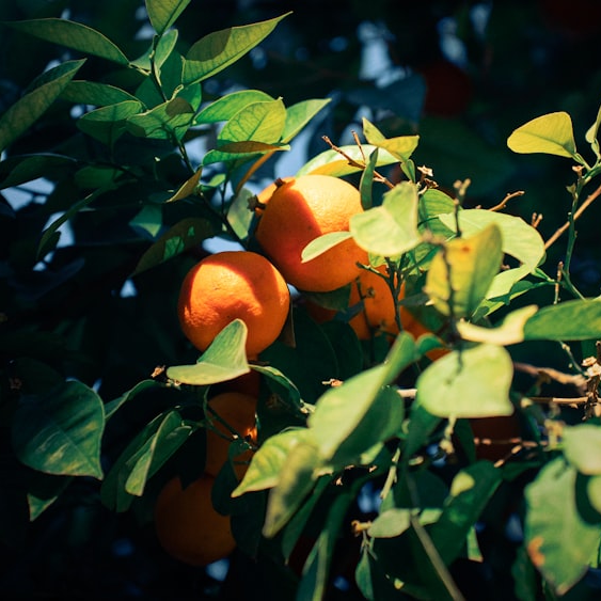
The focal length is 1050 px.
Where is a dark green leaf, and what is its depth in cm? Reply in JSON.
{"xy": [60, 430], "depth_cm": 62.2}
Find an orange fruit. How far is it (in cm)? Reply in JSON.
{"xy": [305, 225], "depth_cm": 65.3}
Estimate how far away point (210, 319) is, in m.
0.64
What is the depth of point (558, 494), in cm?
49.0
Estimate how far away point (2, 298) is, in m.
0.78
